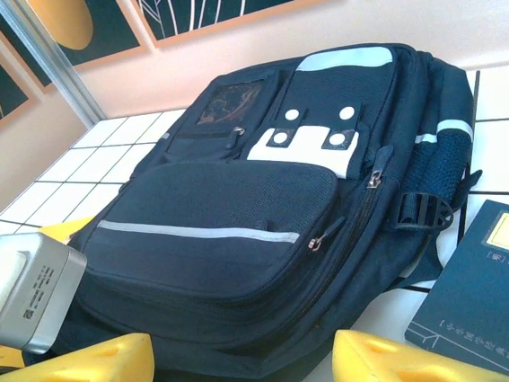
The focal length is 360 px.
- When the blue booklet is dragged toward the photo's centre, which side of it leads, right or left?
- Left
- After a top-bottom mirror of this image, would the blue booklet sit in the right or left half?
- Right
